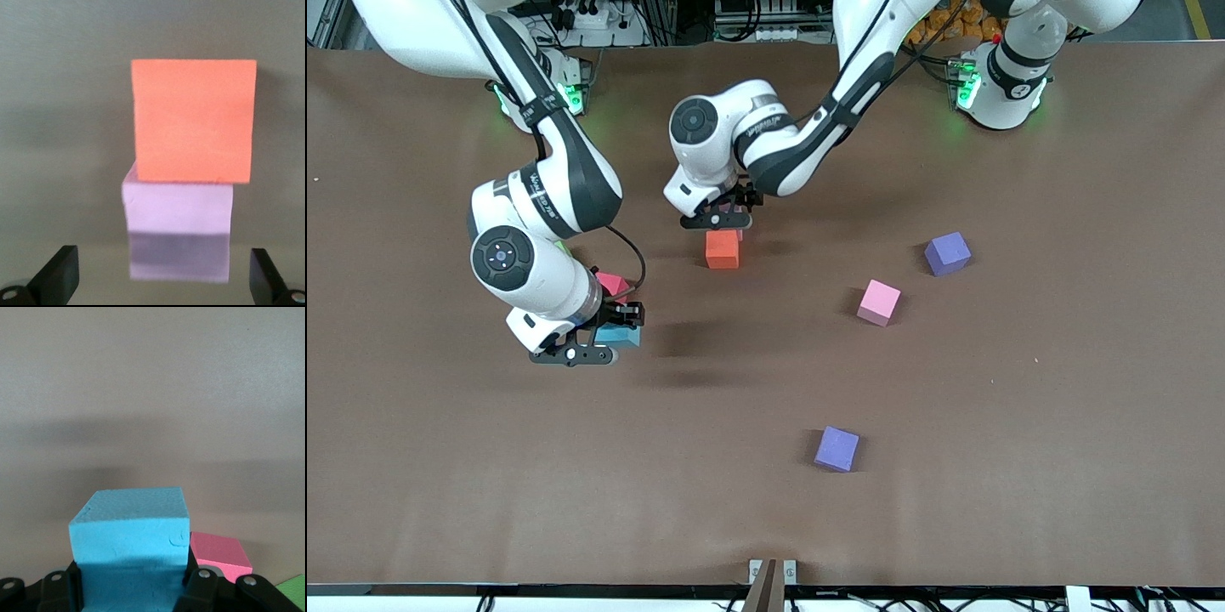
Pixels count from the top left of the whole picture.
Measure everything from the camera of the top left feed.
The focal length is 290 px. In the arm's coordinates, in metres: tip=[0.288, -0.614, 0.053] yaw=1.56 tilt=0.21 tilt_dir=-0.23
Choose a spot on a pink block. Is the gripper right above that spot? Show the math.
Pink block: at (177, 227)
Spot straight below the gripper: (165, 260)
Offset right in the image ≈ 0.008 m
Offset up in the image ≈ 0.021 m
Image right, in the arm's axes = (cos(yaw), sin(yaw)) = (cos(1.56), sin(1.56)) = (0.011, 1.000)
Image up, in the arm's axes = (-sin(yaw), cos(yaw)) = (-1.000, 0.011)
Move = offset right × image right + offset up × image up = 0.008 × (0.011, 1.000) + 0.021 × (-1.000, 0.011) = (-0.021, 0.008) m
New position = tip + move = (0.288, -0.614) + (-0.021, 0.008) = (0.267, -0.606) m
Distance to move = √((-0.021)² + 0.008²) = 0.022 m
Lined up (within 0.02 m)? 0.022 ≥ 0.02, so no
